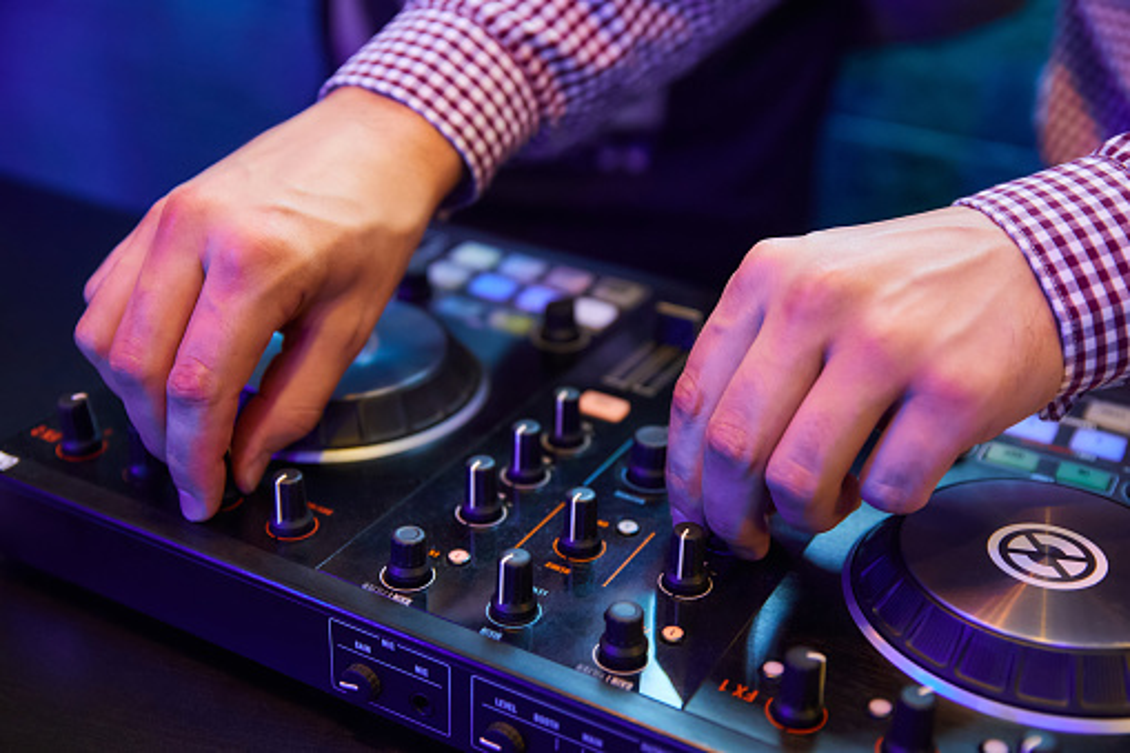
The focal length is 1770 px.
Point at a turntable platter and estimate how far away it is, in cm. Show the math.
Position in the image: (391, 392)
Opposite edges: (278, 454), (473, 356)
Size in pixels = √((473 − 278)² + (454 − 356)²) = 218 px
Physical size ≈ 6.9 cm
Distance = focal length × physical size / size in pixels = 1770 × 6.9 / 218 = 56.0 cm
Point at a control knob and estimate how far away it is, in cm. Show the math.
Position in the image: (800, 689)
Opposite edges: (793, 729), (806, 649)
Size in pixels = √((806 − 793)² + (729 − 649)²) = 81 px
Physical size ≈ 1.9 cm
Distance = focal length × physical size / size in pixels = 1770 × 1.9 / 81 = 41.5 cm
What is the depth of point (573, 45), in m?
0.63
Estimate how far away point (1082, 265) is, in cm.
45.9
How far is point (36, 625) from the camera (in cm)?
50.8
